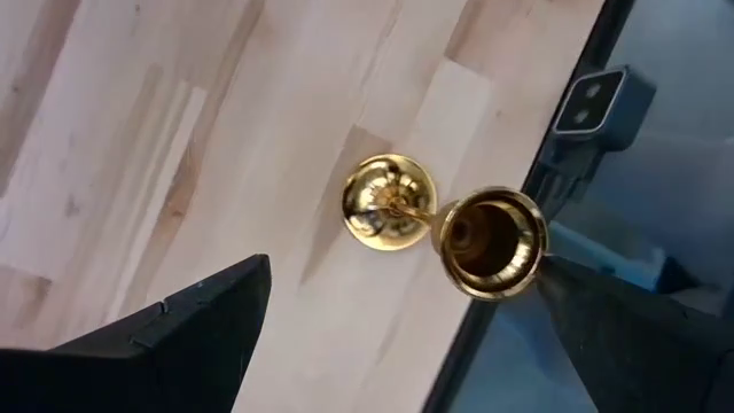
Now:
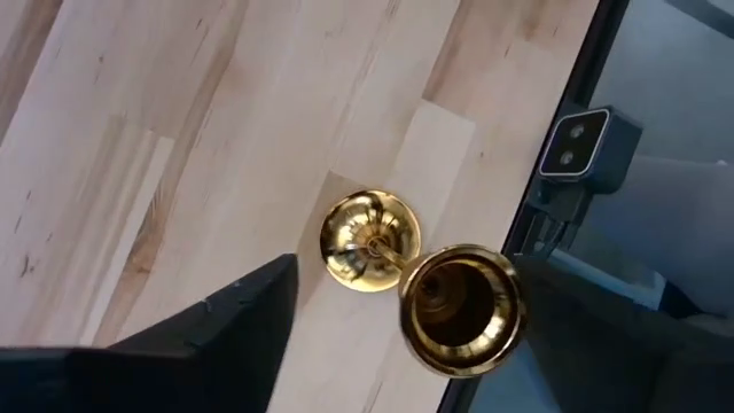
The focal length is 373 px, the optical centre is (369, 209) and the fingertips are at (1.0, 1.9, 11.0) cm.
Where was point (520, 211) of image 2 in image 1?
[533, 169]
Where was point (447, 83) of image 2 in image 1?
[469, 42]
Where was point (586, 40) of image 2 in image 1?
[607, 1]
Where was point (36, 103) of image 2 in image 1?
[79, 49]
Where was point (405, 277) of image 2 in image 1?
[440, 220]
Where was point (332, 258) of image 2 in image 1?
[353, 218]
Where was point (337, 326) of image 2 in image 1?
[353, 283]
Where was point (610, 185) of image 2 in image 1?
[622, 141]
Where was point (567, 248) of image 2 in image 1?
[575, 206]
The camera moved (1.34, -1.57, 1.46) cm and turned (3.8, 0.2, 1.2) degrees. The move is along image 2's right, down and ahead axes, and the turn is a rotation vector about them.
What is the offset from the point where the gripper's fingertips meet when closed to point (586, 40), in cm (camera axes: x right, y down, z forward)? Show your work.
Match in image 1: (607, 1)
Lens distortion: small, but the parallax is too slight for a reliable depth
Depth by eye ≈ 26.8 cm
Right of the camera ≈ 15.8 cm
Down from the camera ≈ -12.3 cm
From the fingertips = (right, down, depth) - fingertips = (15.8, -12.3, 26.8) - (1.0, 1.9, 11.0) = (14.8, -14.2, 15.8) cm
Between the fingers? no
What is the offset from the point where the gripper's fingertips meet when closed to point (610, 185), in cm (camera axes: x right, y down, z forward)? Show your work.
Match in image 1: (622, 141)
Lens distortion: small
Without the rotation = (622, 141) rotated by (-3.8, -0.2, -1.2) degrees = (616, 161)
Shift in y = 161 - 185 = -24 px
Pixels from centre = 161 - 209 = -48 px
Depth = (focal length · move down - pixels from centre · move ahead) / shift = (373 · (-1.57) - (-48) · 1.46) / (-24) = (-585.61 - (-70.08)) / (-24) = -515.53 / (-24) = 21.5 cm
Right of the camera ≈ 14.1 cm
Down from the camera ≈ -1.4 cm
From the fingertips = (right, down, depth) - fingertips = (14.1, -1.4, 21.5) - (1.0, 1.9, 11.0) = (13.1, -3.3, 10.5) cm
Between the fingers? no
